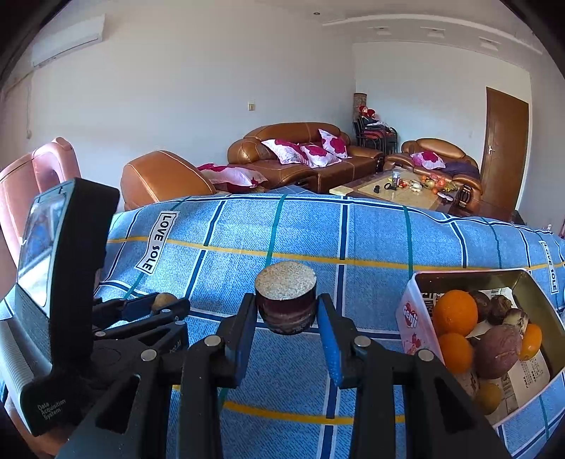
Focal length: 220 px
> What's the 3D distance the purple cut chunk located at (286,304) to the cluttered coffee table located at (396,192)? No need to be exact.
Going straight from the purple cut chunk located at (286,304) to the cluttered coffee table located at (396,192) covers 1.5 metres.
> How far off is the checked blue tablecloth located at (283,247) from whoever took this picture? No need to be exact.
In this image, the depth of the checked blue tablecloth located at (283,247) is roughly 0.2 metres.
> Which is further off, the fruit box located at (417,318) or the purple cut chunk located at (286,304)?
Comparing the fruit box located at (417,318) with the purple cut chunk located at (286,304), the object at greater depth is the fruit box.
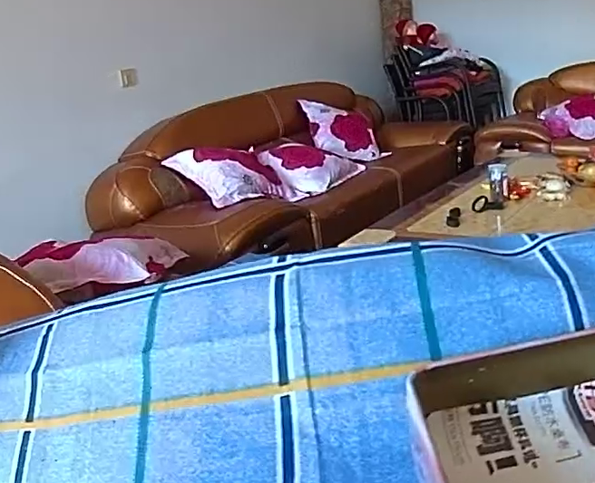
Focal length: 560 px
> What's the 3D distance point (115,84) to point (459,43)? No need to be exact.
Going straight from point (115,84) to point (459,43) covers 2.7 metres.
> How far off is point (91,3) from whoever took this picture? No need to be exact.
In this image, the depth of point (91,3) is roughly 2.4 metres.
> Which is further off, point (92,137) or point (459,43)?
Comparing point (92,137) with point (459,43), the object at greater depth is point (459,43).
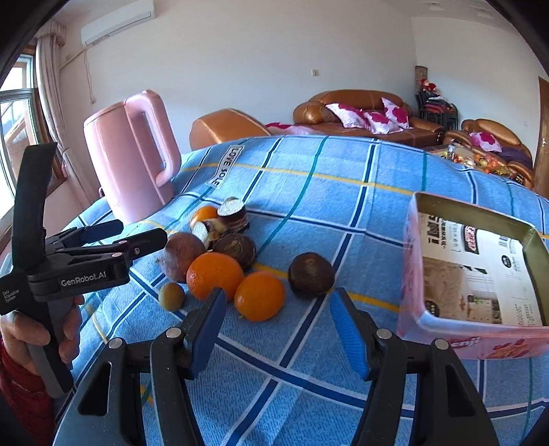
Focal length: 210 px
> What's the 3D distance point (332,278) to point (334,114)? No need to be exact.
Going straight from point (332,278) to point (334,114) covers 2.3 metres.
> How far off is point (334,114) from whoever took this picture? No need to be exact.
In this image, the depth of point (334,114) is roughly 1.9 metres.
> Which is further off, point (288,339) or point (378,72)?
Comparing point (288,339) with point (378,72), the object at greater depth is point (378,72).
